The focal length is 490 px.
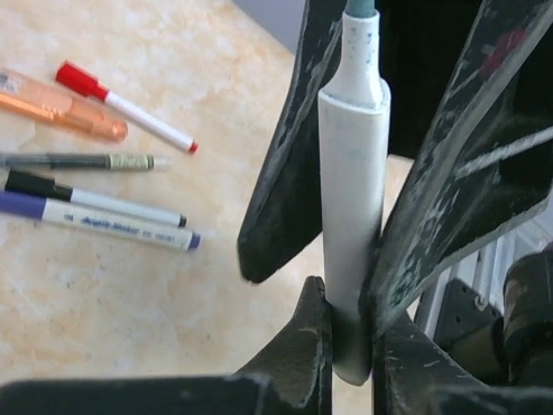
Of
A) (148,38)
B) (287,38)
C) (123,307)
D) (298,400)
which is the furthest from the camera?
(287,38)

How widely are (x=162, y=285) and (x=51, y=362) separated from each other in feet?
0.247

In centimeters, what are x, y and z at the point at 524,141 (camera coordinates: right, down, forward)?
(6.4, -1.7, 11.7)

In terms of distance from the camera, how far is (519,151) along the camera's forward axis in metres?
0.126

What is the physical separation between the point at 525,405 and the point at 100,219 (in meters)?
0.311

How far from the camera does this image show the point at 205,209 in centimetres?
37.0

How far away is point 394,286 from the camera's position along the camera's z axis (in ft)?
0.309

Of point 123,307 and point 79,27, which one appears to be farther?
point 79,27

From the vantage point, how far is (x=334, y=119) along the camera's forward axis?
86 millimetres

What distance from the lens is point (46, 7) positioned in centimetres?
40.8

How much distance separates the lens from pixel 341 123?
8.6 centimetres

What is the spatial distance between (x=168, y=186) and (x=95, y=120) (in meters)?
0.064

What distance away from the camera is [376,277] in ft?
0.309

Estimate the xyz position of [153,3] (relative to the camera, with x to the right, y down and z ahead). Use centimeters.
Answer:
(-11.1, -18.7, 47.6)

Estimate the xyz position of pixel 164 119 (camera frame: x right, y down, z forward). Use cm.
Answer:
(-8.6, -6.8, 40.1)

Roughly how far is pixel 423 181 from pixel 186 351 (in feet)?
0.800

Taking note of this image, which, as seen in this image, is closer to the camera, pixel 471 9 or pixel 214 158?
pixel 471 9

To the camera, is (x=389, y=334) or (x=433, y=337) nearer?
(x=389, y=334)

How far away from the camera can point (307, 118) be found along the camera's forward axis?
0.108 metres

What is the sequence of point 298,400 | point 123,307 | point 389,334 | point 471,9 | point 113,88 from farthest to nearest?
point 113,88
point 123,307
point 471,9
point 389,334
point 298,400

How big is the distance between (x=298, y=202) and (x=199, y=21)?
1.410 feet

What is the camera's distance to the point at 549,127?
0.391 ft

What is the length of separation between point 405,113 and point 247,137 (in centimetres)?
29.3
